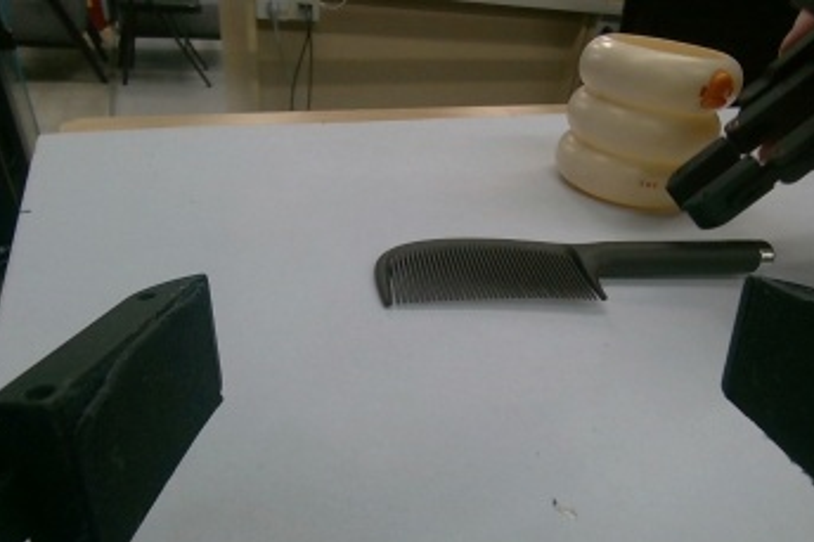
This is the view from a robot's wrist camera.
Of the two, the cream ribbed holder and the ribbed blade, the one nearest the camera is the ribbed blade.
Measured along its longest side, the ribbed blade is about 0.107 metres.
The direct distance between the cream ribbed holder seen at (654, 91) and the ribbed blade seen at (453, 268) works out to 0.175 metres.
